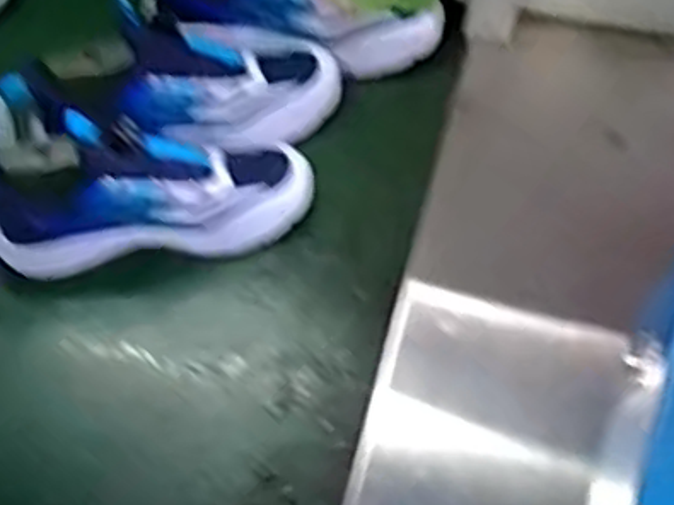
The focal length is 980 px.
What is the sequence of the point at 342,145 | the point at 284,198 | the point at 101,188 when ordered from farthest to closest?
the point at 342,145 → the point at 284,198 → the point at 101,188

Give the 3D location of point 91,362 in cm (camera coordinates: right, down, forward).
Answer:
(-19.9, 8.9, 78.2)

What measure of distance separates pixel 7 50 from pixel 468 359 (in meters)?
0.560

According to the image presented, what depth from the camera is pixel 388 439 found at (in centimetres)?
72.8

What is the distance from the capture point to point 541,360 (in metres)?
0.758

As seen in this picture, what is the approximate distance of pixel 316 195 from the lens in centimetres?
83.8

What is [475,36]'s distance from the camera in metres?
0.882

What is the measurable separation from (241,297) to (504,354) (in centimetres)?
21.1

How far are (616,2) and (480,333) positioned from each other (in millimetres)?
324

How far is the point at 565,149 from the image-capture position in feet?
2.820

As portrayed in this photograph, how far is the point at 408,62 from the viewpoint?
890 millimetres

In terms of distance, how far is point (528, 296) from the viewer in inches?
33.66

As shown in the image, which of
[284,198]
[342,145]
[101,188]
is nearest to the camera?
[101,188]

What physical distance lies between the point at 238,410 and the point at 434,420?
0.491ft

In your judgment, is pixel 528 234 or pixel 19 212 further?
pixel 528 234

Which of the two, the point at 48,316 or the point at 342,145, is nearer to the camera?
the point at 48,316

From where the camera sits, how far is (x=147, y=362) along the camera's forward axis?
779 millimetres

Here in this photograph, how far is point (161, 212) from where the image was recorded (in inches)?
30.52

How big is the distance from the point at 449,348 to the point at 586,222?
7.59 inches

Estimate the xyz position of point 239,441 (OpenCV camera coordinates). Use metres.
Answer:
(-0.075, 0.145, 0.754)

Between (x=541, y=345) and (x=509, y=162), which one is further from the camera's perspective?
(x=509, y=162)

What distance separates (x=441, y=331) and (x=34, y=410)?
32.4 cm

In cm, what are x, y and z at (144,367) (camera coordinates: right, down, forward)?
(-15.4, 9.2, 77.7)
